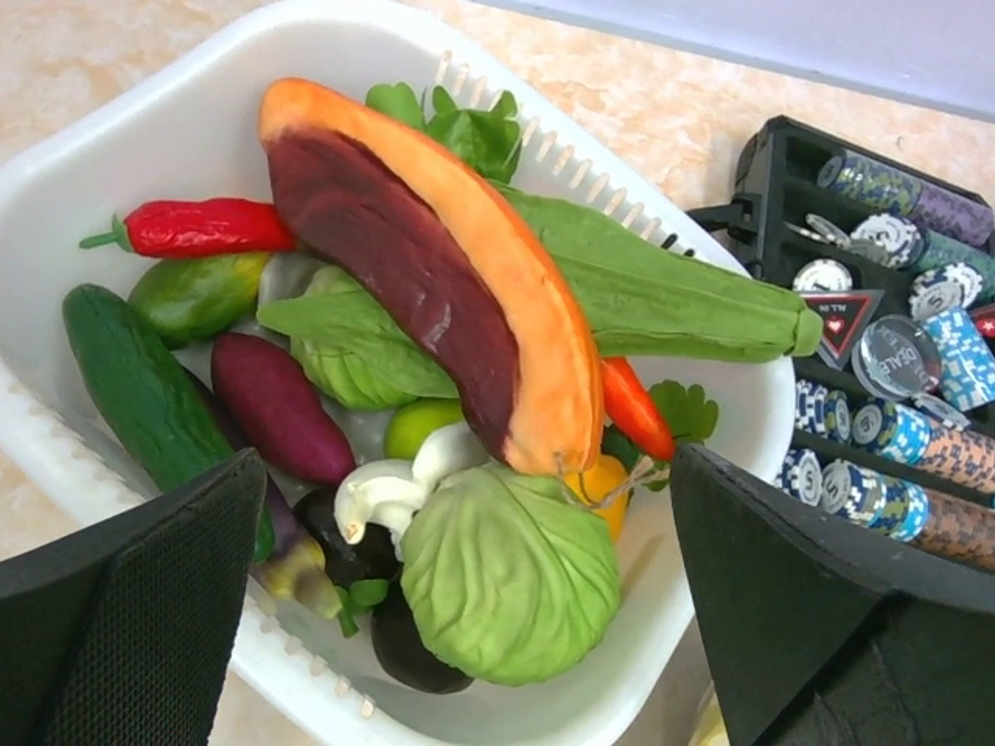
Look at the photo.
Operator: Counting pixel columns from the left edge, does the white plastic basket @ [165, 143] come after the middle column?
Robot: no
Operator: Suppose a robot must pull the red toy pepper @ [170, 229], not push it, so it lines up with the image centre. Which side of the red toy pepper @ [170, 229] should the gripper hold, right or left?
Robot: right
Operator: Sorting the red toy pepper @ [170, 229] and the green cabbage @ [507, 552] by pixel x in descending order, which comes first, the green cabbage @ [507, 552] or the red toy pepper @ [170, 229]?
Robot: the green cabbage
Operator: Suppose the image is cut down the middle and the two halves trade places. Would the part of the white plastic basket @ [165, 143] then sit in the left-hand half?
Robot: no
